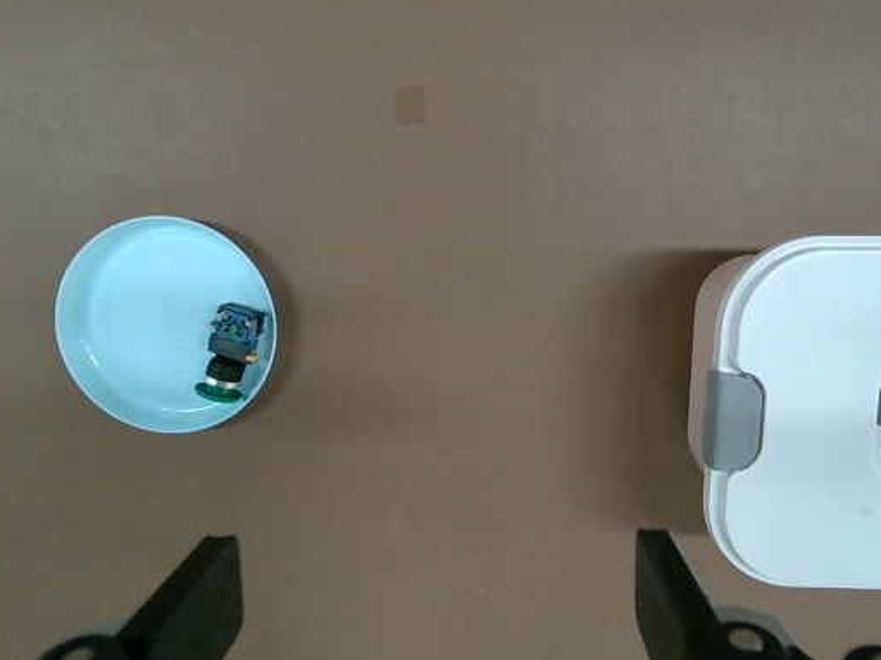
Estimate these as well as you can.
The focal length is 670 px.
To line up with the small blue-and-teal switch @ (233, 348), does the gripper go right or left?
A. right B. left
B. left
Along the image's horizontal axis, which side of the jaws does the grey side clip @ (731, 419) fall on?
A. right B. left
A. right
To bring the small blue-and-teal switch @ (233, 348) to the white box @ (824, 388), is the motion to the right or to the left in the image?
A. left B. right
B. right
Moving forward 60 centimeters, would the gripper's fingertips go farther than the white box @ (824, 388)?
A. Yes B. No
A. Yes
